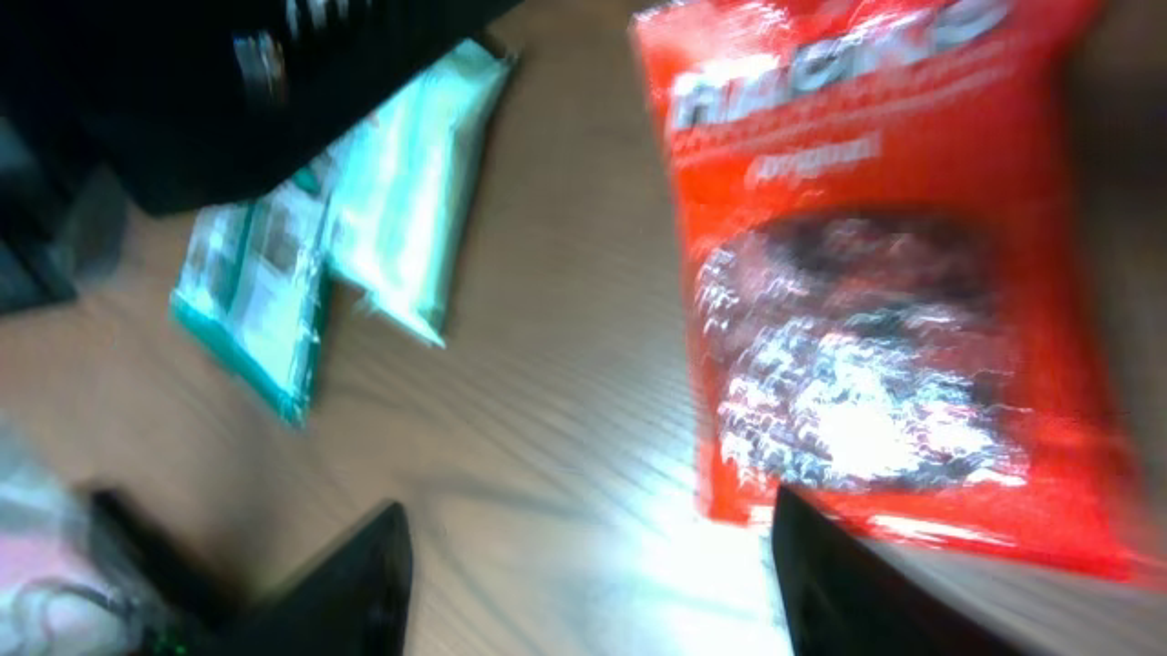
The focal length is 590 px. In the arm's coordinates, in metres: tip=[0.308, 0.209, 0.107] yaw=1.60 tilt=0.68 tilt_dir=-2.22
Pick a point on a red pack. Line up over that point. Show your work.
Red pack: at (925, 175)
Going straight down, the gripper lands at: (771, 424)
Gap right in the picture ≈ 0.044 m
Gap up in the picture ≈ 0.074 m
Picture right, in the arm's axes = (cos(yaw), sin(yaw)) = (cos(1.60), sin(1.60)) = (-0.029, 1.000)
Picture up, in the arm's axes = (-sin(yaw), cos(yaw)) = (-1.000, -0.029)
Move = gap right × picture right + gap up × picture up = 0.044 × (-0.029, 1.000) + 0.074 × (-1.000, -0.029) = (-0.075, 0.042) m
New position = tip + move = (0.308, 0.209) + (-0.075, 0.042) = (0.233, 0.251) m
Distance to move = √((-0.075)² + 0.042²) = 0.086 m
Lined up before the move (within 0.02 m)? 0.086 ≥ 0.02, so no
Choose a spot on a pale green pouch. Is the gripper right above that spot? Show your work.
Pale green pouch: at (398, 206)
Going straight down, the gripper lands at: (771, 424)
Gap right in the picture ≈ -0.149 m
Gap up in the picture ≈ 0.081 m
Picture right, in the arm's axes = (cos(yaw), sin(yaw)) = (cos(1.60), sin(1.60)) = (-0.029, 1.000)
Picture up, in the arm's axes = (-sin(yaw), cos(yaw)) = (-1.000, -0.029)
Move = gap right × picture right + gap up × picture up = -0.149 × (-0.029, 1.000) + 0.081 × (-1.000, -0.029) = (-0.077, -0.151) m
New position = tip + move = (0.308, 0.209) + (-0.077, -0.151) = (0.231, 0.058) m
Distance to move = √((-0.077)² + (-0.151)²) = 0.169 m
Lined up (within 0.02 m)? 0.169 ≥ 0.02, so no
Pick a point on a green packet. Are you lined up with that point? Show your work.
Green packet: at (248, 299)
Going straight down, the gripper lands at: (771, 424)
Gap right in the picture ≈ -0.285 m
Gap up in the picture ≈ 0.043 m
Picture right, in the arm's axes = (cos(yaw), sin(yaw)) = (cos(1.60), sin(1.60)) = (-0.029, 1.000)
Picture up, in the arm's axes = (-sin(yaw), cos(yaw)) = (-1.000, -0.029)
Move = gap right × picture right + gap up × picture up = -0.285 × (-0.029, 1.000) + 0.043 × (-1.000, -0.029) = (-0.035, -0.286) m
New position = tip + move = (0.308, 0.209) + (-0.035, -0.286) = (0.273, -0.077) m
Distance to move = √((-0.035)² + (-0.286)²) = 0.288 m
Lined up (within 0.02 m)? 0.288 ≥ 0.02, so no
